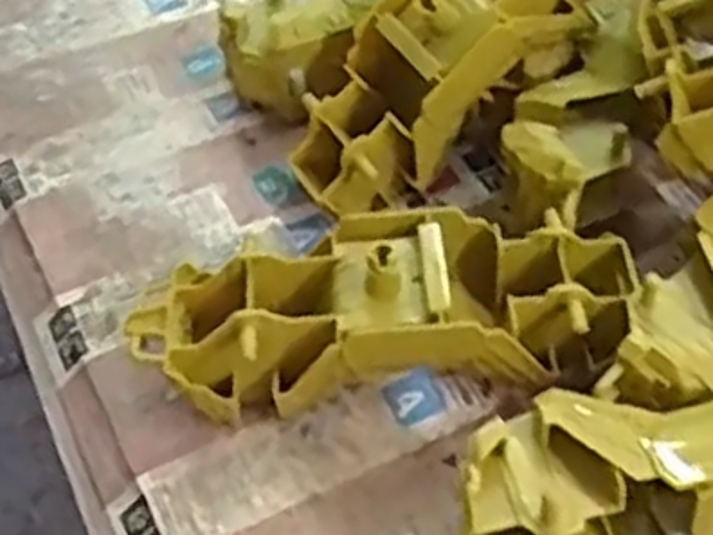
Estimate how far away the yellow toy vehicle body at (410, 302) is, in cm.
43.0
